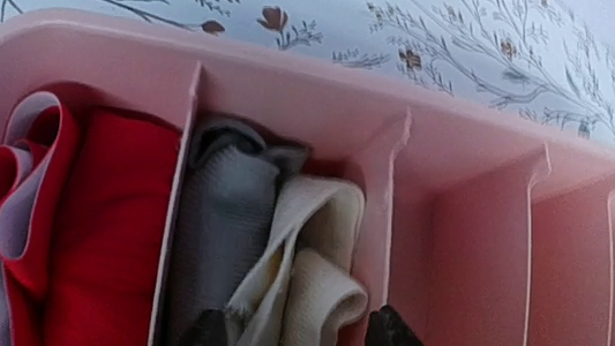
To center the gripper on the rolled grey briefs @ (226,219), go left or right? Answer in JSON. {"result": "left"}
What would it take, sideways and vertically, for the arm to point at the red roll @ (95,232)? (Unit: inches) Answer in JSON. Positive means right and up. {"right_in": -2.2, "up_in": 0.7}
Identify whether the end effector should move up or down in the wrist image to point at the rolled grey briefs @ (226,219). Answer in JSON. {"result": "up"}
how much further forward from fingertips to the rolled grey briefs @ (226,219)
(Unit: inches) Answer in JSON. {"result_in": 1.1}
Along the viewing direction, how far away is the red roll @ (95,232)? (Unit: inches) Answer in JSON. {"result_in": 3.9}
